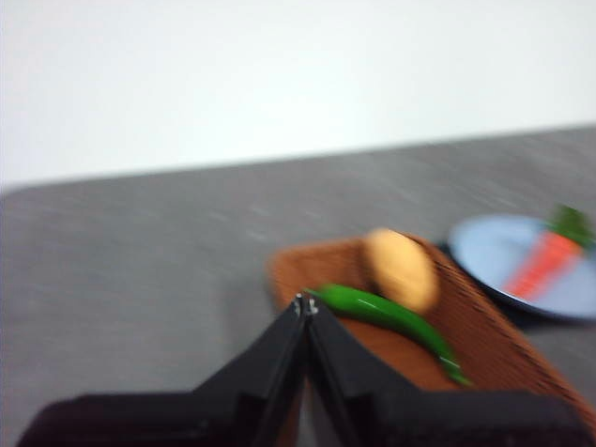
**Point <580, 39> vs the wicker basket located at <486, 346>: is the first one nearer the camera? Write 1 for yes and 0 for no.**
0

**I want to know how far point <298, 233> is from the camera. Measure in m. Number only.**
0.624

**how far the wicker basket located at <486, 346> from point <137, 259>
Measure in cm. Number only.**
43.2

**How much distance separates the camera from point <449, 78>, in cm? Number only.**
85.7

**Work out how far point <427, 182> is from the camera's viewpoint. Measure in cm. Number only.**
75.4

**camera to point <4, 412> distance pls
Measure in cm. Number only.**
38.0

